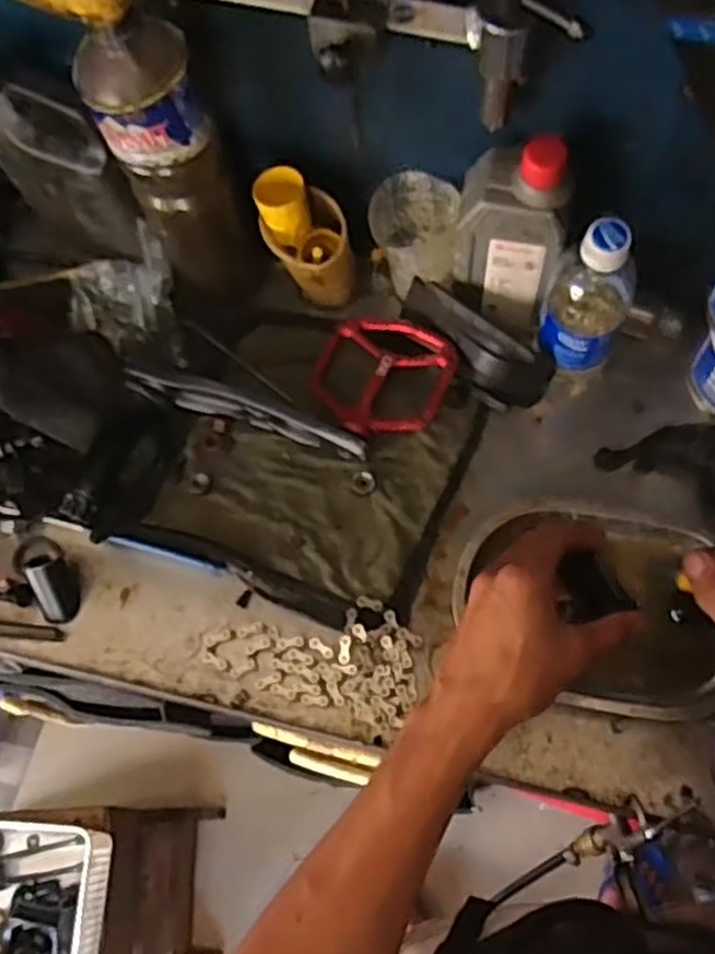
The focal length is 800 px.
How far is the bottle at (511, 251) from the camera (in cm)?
60.2
